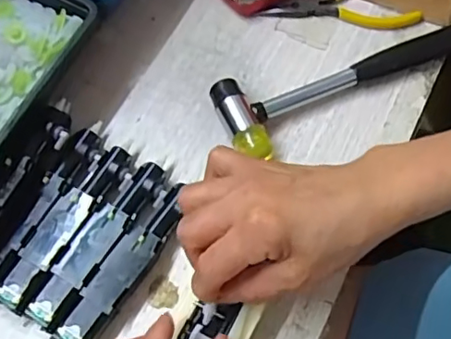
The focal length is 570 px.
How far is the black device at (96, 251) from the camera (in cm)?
36.1
